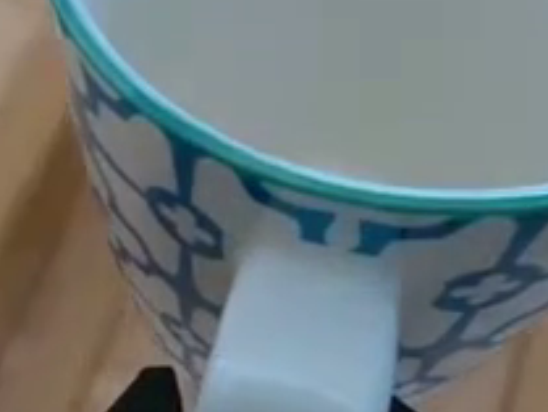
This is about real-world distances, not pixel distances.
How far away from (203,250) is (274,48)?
0.044 meters

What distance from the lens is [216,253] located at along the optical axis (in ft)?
0.303

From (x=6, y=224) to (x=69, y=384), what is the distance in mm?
42

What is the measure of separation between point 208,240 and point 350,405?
0.081 feet

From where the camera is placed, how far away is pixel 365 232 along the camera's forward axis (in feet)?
0.272

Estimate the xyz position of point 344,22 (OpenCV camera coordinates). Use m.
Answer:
(0.010, -0.027, 0.129)

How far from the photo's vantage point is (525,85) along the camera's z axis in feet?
0.404

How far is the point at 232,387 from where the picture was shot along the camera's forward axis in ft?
0.250

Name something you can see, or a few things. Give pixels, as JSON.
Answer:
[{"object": "blue-patterned mug", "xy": [412, 103]}]

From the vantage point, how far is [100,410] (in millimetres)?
197

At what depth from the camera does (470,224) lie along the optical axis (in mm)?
83

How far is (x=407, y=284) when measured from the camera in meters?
0.090

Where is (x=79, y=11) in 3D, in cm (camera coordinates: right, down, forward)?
(-2.0, -2.0, 8.7)

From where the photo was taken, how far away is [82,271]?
214 millimetres

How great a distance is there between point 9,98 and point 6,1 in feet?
0.212

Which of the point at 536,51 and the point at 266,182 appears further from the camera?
the point at 536,51
